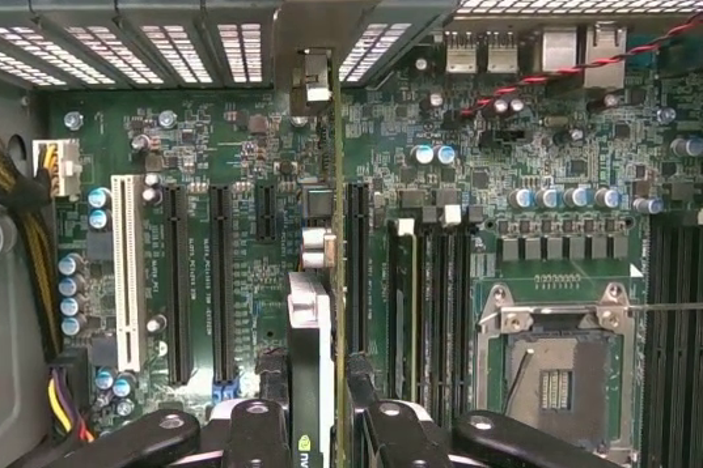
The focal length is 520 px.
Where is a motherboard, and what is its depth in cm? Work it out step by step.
Location: (500, 221)
Edges: (60, 261), (652, 261)
Size in the image = 652 - 60 = 592 px
Actual size ~ 27.3 cm
Distance from the camera = focal length * actual size / size in the image = 520 * 27.3 / 592 = 24.0 cm
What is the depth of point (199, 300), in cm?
23.6
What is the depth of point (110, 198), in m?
0.229
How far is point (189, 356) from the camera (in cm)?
23.7
